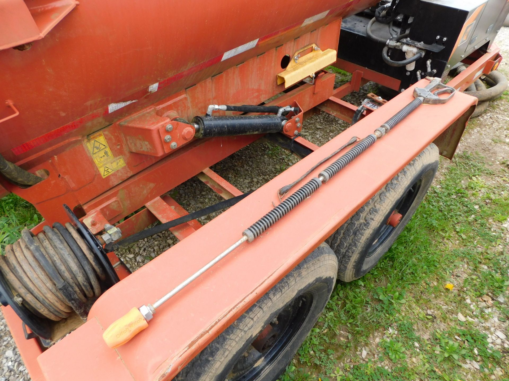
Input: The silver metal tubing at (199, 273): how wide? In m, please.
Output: Probably around 0.012 m.
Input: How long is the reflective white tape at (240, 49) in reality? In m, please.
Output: Around 0.173 m, longest side.
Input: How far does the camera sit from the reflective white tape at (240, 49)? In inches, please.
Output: The camera is 65.8 in from the reflective white tape at (240, 49).
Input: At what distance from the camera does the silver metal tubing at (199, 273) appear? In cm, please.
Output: Close to 111.3 cm.
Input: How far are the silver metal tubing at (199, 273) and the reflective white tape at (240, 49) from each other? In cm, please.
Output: About 97.8 cm, straight-line.
